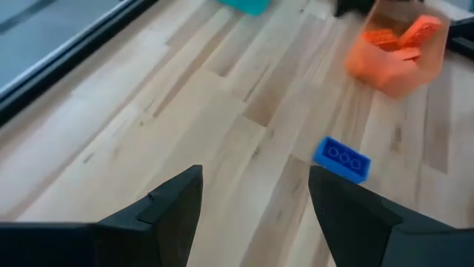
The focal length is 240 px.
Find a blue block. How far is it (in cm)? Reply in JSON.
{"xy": [336, 156], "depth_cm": 31.1}
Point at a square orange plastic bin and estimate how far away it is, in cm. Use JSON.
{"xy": [394, 75], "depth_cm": 37.0}
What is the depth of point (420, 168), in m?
0.34
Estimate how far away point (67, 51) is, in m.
0.33
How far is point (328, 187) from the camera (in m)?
0.09
